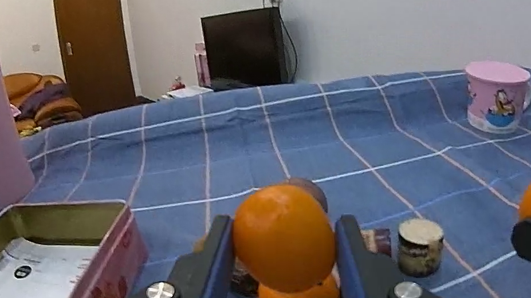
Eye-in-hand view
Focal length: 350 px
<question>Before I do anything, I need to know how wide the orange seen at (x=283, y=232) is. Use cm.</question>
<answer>Around 3.2cm</answer>
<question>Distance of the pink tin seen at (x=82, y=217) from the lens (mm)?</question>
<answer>Around 266mm</answer>
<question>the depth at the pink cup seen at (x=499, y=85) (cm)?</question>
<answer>Around 40.3cm</answer>
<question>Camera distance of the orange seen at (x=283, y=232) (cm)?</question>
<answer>Around 10.7cm</answer>
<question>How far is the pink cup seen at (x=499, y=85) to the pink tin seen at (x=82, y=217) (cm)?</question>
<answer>Around 50.5cm</answer>
